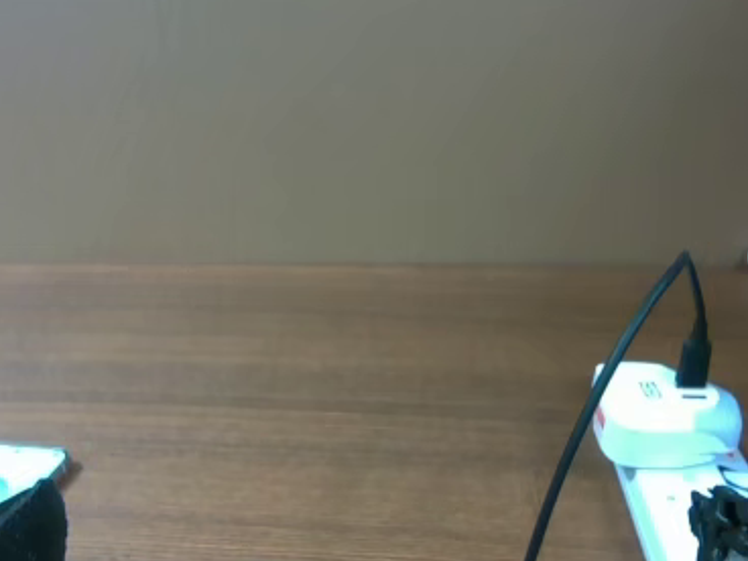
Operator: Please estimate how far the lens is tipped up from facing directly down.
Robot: About 65°
